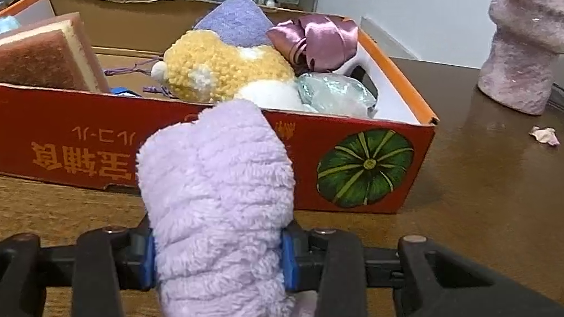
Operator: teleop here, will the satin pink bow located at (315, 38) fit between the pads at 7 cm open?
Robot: yes
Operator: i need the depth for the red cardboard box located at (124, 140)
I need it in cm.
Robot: 21.9
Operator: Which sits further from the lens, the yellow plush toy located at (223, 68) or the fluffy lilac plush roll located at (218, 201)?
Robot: yellow plush toy
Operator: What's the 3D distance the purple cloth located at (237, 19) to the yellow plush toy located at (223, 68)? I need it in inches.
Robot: 4.1
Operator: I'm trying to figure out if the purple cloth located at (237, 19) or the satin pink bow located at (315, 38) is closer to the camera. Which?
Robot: satin pink bow
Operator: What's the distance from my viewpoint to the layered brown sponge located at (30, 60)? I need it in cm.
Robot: 19.7
